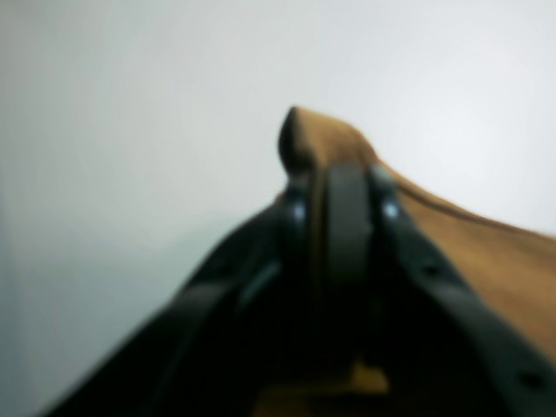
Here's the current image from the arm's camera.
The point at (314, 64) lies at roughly 225 mm from the camera.
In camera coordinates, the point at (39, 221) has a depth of 219 mm.
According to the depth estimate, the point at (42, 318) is 199 mm from the camera.
